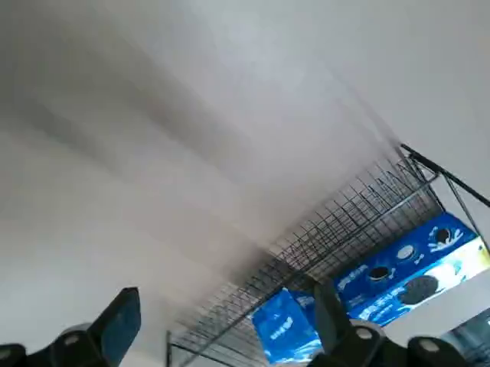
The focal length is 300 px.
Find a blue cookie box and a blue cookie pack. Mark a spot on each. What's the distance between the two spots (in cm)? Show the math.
Blue cookie box: pixel (414, 252), depth ≈ 35.5 cm
Blue cookie pack: pixel (426, 263), depth ≈ 33.9 cm
Offset across the image ≈ 1.0 cm
Depth offset = 35.5 − 33.9 = 1.6 cm
Total distance = √(offset across the image² + depth offset²) = √(1.0² + 1.6²) = 1.9 cm
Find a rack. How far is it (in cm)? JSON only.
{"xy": [390, 198], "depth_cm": 36.0}
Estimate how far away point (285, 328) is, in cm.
29.8
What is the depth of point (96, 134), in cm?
26.8
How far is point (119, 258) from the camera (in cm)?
34.2
